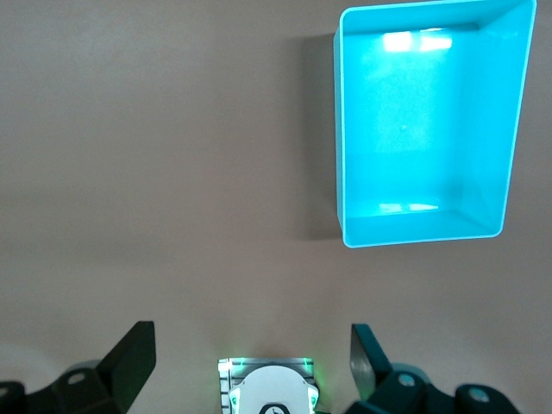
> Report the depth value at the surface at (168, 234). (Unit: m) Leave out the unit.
0.596
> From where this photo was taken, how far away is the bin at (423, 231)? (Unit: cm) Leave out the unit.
52.7
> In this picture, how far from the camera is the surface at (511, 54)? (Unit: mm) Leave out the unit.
448
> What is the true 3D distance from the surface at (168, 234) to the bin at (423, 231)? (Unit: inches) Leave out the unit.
17.0
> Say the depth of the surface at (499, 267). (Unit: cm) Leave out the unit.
62.9
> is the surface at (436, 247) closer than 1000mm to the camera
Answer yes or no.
yes
